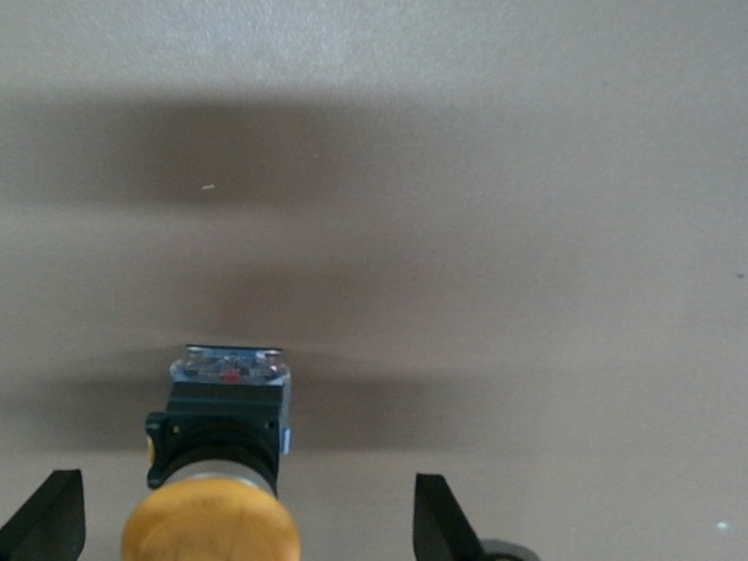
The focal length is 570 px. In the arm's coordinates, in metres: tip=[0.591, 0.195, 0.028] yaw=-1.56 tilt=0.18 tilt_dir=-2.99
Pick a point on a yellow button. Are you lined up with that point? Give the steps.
Yellow button: pixel (211, 544)
Spot straight below the gripper: (254, 488)
Error right in the image ≈ -0.008 m
Error up in the image ≈ 0.019 m (measured in the arm's xy plane; from this camera angle, the point appears below the landing spot)
Image right, in the arm's axes = (cos(yaw), sin(yaw)) = (cos(-1.56), sin(-1.56)) = (0.011, -1.000)
Image up, in the arm's axes = (-sin(yaw), cos(yaw)) = (1.000, 0.011)
Move = error right × image right + error up × image up = -0.008 × (0.011, -1.000) + 0.019 × (1.000, 0.011) = (0.019, 0.008) m
Goal = tip + move = (0.591, 0.195) + (0.019, 0.008) = (0.610, 0.203) m
Distance to move = √(0.019² + 0.008²) = 0.021 m
Lined up (within 0.02 m)? 0.021 ≥ 0.02, so no
